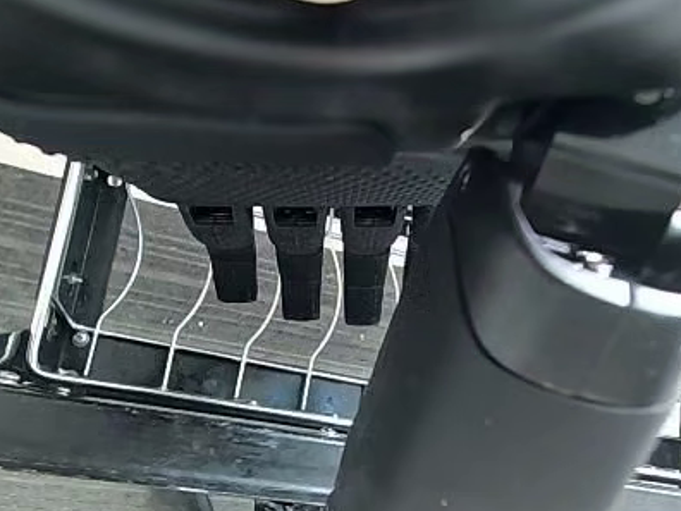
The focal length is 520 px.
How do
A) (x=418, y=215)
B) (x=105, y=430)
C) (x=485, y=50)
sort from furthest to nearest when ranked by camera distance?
(x=105, y=430), (x=418, y=215), (x=485, y=50)

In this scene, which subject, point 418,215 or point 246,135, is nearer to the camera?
point 246,135

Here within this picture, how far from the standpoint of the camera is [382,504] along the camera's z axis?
0.272ft

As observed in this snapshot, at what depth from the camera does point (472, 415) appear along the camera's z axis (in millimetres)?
70

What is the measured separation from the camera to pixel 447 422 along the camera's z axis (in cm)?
7.2

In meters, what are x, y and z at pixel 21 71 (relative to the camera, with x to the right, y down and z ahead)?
(-0.034, -0.019, 0.057)

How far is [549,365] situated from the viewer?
0.06 m

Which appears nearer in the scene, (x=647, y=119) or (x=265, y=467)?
(x=647, y=119)

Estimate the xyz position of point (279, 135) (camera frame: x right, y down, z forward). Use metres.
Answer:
(-0.007, -0.014, 0.065)

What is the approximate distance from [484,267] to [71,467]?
0.612 feet

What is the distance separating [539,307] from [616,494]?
34 mm

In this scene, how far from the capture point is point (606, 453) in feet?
0.22

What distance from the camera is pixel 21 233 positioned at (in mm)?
699

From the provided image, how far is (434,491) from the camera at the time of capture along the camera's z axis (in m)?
0.08

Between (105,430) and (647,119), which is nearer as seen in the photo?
(647,119)

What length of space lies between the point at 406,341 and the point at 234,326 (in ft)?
2.31

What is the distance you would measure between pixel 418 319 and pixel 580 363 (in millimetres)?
21

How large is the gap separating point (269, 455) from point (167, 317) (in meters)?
0.56

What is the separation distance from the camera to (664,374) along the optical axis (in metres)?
0.06

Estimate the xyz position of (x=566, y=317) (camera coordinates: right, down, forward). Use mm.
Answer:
(26, 7, 60)

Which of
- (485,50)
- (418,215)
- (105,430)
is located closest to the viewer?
(485,50)

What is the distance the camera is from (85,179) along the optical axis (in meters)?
0.24

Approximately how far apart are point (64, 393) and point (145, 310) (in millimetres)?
541
